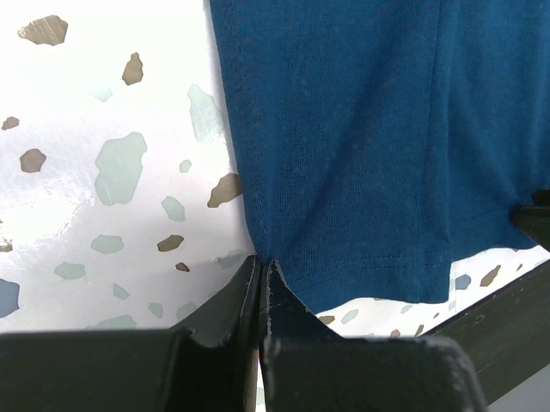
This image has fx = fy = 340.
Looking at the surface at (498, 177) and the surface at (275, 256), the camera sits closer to the surface at (275, 256).
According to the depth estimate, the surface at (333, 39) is 13.1 cm from the camera.
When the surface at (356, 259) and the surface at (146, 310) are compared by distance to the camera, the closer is the surface at (146, 310).
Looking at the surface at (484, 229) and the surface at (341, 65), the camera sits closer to the surface at (341, 65).
